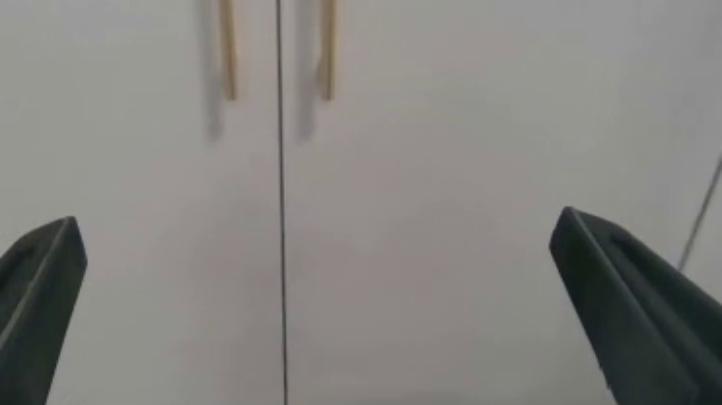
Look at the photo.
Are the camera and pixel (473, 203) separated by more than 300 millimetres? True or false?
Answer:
True
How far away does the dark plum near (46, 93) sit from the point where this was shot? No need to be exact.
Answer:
Dark plum not found
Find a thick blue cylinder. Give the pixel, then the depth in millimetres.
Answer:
Thick blue cylinder not found
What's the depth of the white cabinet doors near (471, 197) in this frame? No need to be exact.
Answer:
Approx. 629 millimetres
